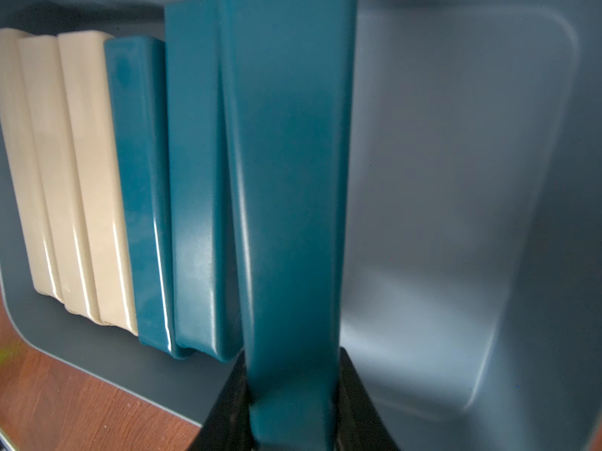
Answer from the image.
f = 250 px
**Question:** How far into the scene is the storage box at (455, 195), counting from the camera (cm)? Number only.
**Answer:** 10.9

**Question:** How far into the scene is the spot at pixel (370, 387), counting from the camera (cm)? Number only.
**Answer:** 13.6

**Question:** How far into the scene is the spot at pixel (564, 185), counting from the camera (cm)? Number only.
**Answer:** 9.7

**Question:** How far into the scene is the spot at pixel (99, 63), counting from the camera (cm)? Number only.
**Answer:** 10.8

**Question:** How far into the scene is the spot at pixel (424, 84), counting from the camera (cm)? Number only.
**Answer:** 10.5

